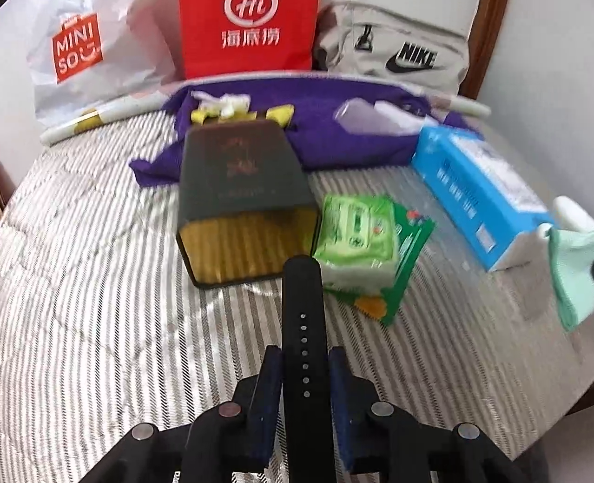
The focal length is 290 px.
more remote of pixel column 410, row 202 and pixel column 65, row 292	Pixel column 410, row 202
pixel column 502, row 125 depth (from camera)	58.7 cm
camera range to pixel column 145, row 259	19.7 cm
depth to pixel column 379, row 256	17.4 cm
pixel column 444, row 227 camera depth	24.6 cm
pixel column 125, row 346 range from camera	15.0 cm
